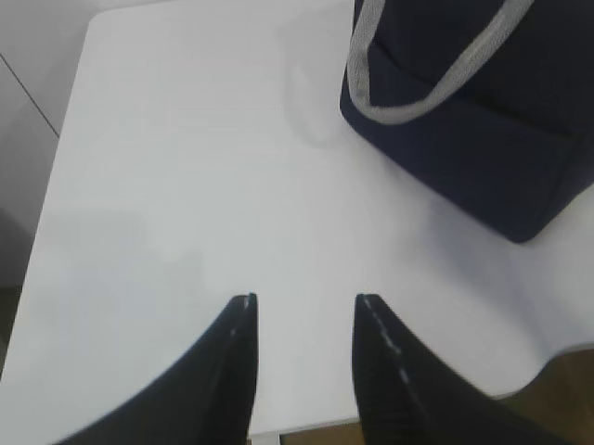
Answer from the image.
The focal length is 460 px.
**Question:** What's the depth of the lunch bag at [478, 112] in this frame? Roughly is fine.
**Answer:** Around 31 centimeters

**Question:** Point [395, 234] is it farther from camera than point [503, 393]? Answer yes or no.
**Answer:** Yes

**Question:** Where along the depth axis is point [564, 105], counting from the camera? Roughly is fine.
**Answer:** Around 27 centimeters

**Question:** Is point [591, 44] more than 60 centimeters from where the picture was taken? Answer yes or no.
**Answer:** No

